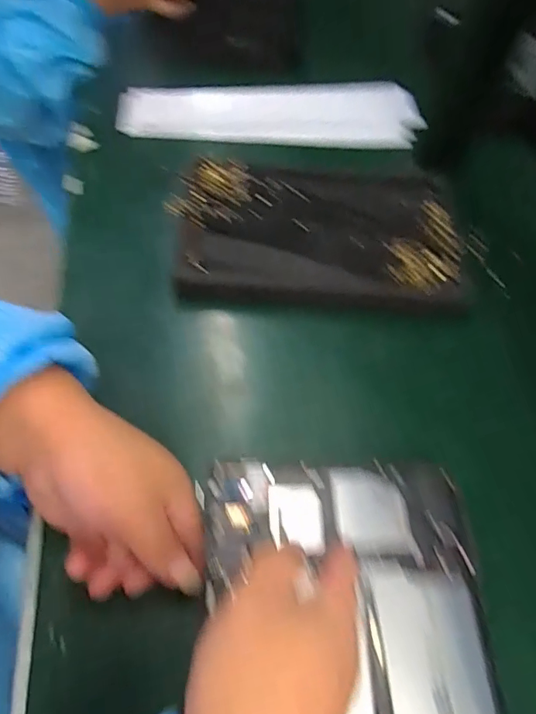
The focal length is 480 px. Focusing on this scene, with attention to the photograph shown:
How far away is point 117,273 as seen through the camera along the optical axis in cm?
38.8

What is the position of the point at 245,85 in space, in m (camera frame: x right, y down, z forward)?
(-0.026, -0.317, 0.555)

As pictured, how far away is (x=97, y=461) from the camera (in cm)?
24.5

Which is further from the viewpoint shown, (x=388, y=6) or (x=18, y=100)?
(x=388, y=6)

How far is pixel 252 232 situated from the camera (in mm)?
421

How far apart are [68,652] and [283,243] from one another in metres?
0.328

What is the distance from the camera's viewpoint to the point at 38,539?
281mm

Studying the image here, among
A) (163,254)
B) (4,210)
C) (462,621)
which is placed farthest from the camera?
(4,210)

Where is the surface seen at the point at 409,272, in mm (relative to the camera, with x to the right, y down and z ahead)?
(119, -70, 399)

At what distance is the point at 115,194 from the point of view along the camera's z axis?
439 millimetres

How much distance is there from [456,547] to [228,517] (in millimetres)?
134

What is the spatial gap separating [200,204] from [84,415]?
0.777 feet

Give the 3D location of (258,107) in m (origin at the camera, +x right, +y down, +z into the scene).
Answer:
(-0.011, -0.276, 0.525)

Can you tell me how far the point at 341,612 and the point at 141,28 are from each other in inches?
24.50

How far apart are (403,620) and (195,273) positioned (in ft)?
0.932

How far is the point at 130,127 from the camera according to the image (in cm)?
50.5

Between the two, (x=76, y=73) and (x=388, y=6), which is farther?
(x=388, y=6)

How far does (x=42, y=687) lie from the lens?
0.817 feet

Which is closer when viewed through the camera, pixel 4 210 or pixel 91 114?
pixel 91 114

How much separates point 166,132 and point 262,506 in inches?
16.18

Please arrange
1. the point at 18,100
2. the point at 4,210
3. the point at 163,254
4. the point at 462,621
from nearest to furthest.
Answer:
the point at 462,621 → the point at 163,254 → the point at 18,100 → the point at 4,210

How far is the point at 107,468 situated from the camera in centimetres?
24.4

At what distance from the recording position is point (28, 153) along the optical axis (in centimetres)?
66.1
